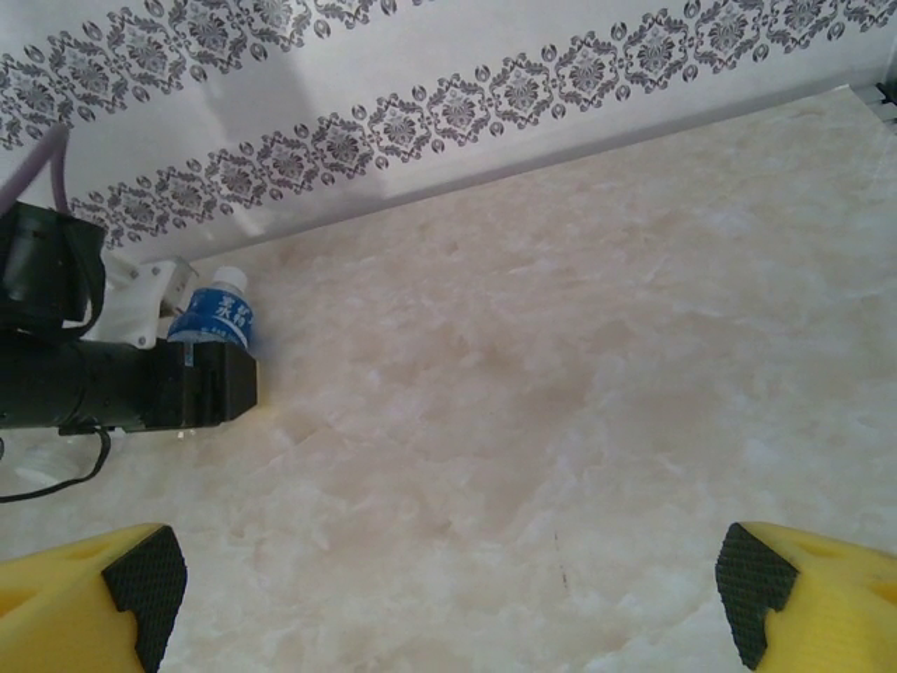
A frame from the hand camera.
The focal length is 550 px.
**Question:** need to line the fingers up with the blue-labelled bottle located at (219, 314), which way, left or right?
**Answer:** Left, no doubt.

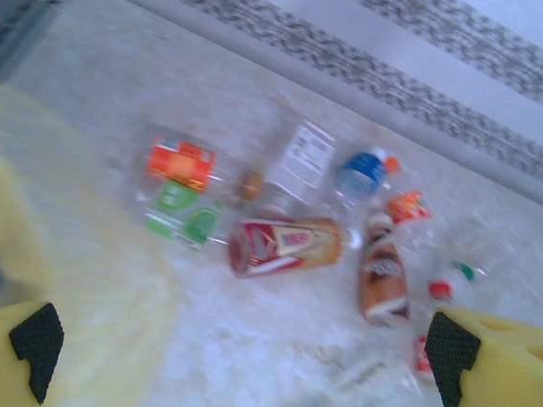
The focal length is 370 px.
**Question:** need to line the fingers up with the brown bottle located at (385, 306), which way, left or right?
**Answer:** Right, no doubt.

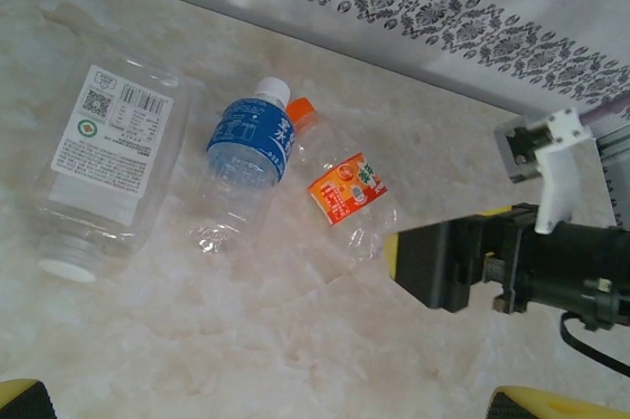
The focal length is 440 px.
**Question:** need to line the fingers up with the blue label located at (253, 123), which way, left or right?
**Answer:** Left, no doubt.

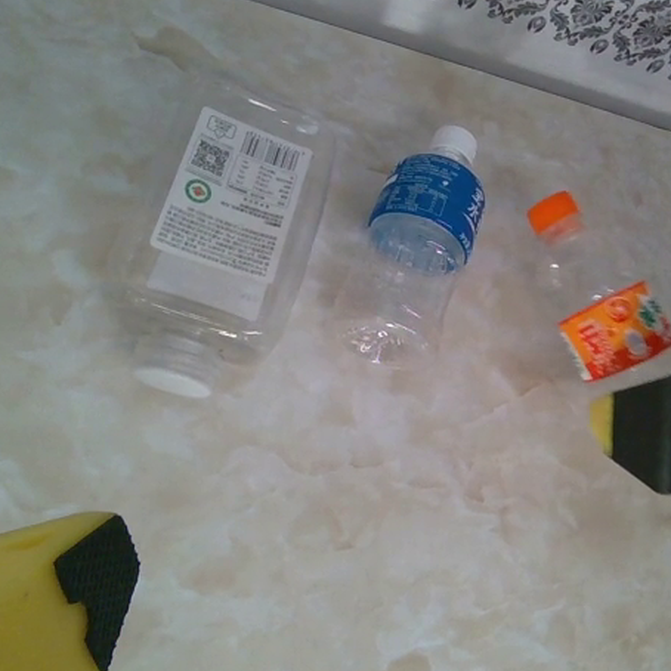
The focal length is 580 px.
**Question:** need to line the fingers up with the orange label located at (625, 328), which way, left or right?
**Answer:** Right, no doubt.

